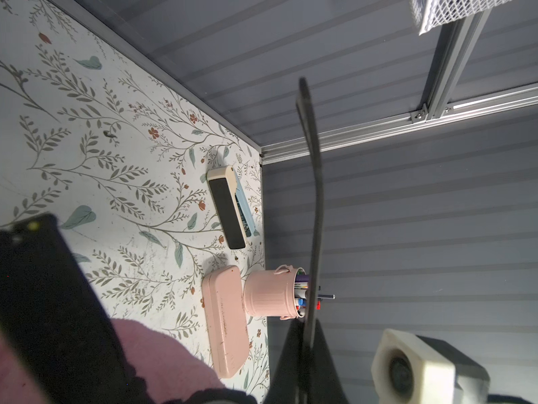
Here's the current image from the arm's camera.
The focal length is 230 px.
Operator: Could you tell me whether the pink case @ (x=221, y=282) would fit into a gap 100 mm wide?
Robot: yes
